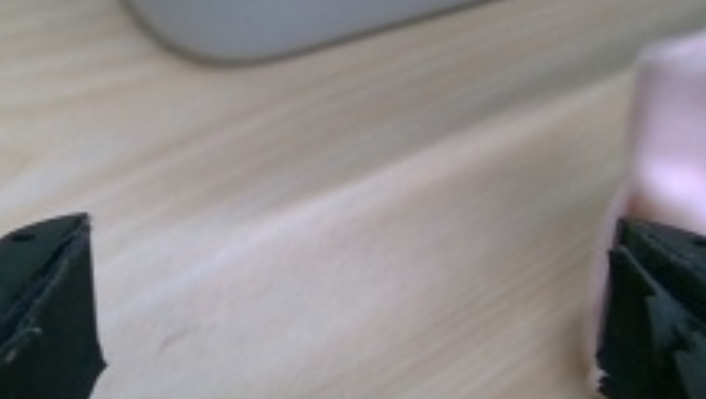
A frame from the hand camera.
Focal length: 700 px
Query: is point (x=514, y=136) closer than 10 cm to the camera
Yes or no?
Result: no
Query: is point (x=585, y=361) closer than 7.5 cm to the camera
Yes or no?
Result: no
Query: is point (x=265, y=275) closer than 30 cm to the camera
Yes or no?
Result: yes
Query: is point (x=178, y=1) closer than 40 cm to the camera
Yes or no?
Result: yes
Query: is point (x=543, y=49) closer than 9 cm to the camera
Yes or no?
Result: no
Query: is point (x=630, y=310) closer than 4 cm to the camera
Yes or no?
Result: no
